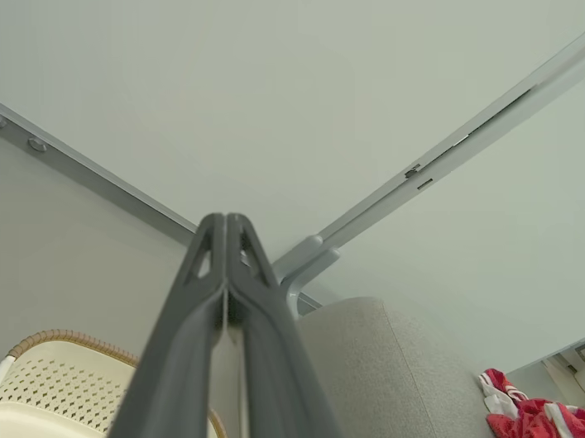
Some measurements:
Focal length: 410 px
**Does the camera see point x=266, y=19 from a shorter distance than point x=437, y=256?**
Yes.

**Does the camera see point x=29, y=163 from a shorter distance than point x=138, y=225?**
Yes.

**Does the camera see point x=481, y=197 from a shorter distance than point x=436, y=403?**
No.

**Estimate how far from the lens point x=568, y=365 is.**
473.2 centimeters.

